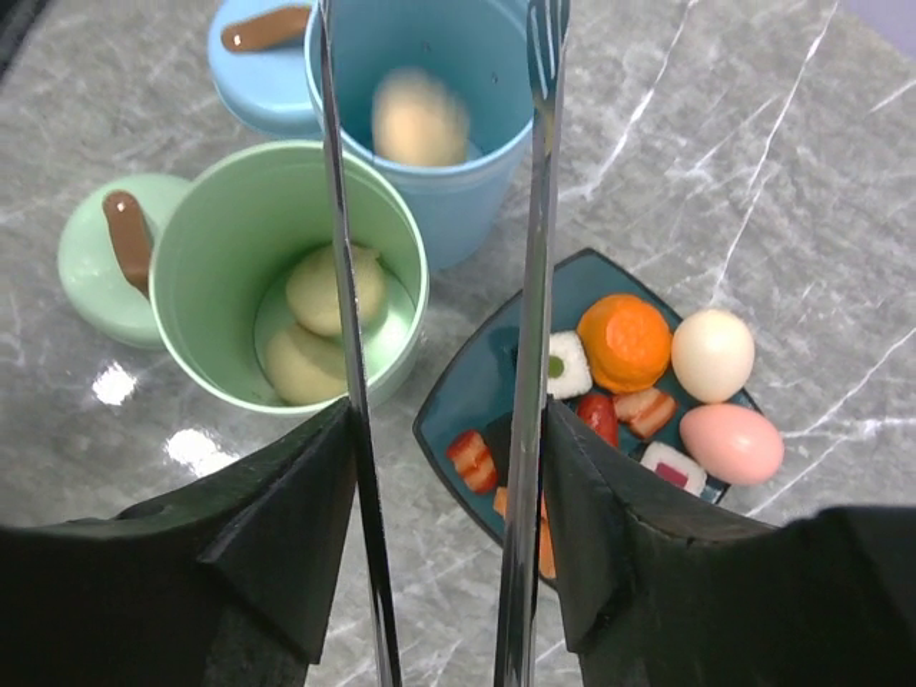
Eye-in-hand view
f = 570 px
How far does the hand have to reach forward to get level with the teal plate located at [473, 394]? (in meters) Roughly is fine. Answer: 0.12 meters.
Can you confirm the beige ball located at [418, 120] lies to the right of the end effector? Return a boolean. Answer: False
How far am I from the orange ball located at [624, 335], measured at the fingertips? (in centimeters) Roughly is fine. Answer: 22 centimeters.
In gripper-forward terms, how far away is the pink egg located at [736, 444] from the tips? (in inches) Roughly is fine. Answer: 3 inches.
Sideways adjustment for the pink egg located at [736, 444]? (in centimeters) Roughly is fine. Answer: Right by 16 centimeters.
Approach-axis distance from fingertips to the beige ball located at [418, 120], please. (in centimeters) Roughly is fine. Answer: 20 centimeters.
